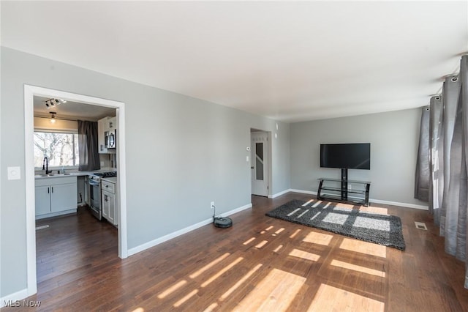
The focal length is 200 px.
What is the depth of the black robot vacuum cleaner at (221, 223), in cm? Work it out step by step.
Endpoints: (212, 222), (232, 222)
Real span ≈ 38.0 cm
Span in pixels = 232 - 212 = 20 px
Depth = focal length * real span / span in pixels = 200 * 38.0 / 20 = 380.0 cm
